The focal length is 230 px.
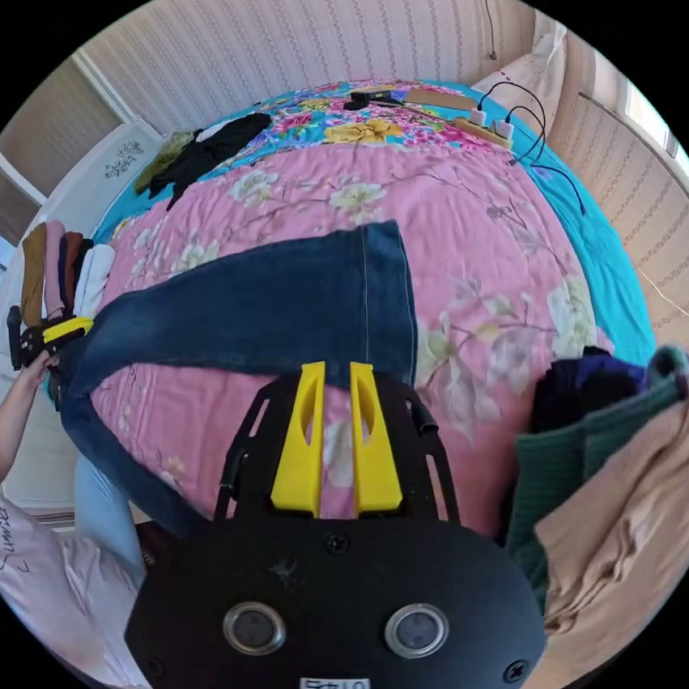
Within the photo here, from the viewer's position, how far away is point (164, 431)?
246 mm

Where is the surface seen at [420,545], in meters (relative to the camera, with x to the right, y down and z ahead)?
(0.019, 0.046, 0.039)

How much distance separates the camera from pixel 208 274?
31.0cm

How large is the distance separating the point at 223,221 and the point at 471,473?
523 millimetres

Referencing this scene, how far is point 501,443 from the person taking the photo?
175 mm

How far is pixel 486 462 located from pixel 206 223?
0.578 metres

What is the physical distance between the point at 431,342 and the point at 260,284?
218mm

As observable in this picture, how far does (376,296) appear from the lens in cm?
24.1

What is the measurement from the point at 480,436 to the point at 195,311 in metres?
0.384

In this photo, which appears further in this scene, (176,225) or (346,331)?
(176,225)

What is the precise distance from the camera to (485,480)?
164 mm

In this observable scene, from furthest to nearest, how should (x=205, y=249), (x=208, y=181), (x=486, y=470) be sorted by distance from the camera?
(x=208, y=181) > (x=205, y=249) > (x=486, y=470)

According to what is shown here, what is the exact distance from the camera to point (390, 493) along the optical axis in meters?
0.057

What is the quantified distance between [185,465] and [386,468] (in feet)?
0.960

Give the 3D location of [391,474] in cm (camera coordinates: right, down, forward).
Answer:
(1.5, 4.0, 6.3)

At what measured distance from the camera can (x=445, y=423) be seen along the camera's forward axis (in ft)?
0.626

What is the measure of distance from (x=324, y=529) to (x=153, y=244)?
0.668 meters

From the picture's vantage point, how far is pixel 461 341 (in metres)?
0.212

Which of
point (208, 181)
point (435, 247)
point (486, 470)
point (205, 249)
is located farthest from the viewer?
point (208, 181)

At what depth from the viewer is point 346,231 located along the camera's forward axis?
0.282m

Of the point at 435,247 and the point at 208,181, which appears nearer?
the point at 435,247

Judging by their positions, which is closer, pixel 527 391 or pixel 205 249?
pixel 527 391

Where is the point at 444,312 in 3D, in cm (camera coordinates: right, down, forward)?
(10.7, -3.5, 23.2)
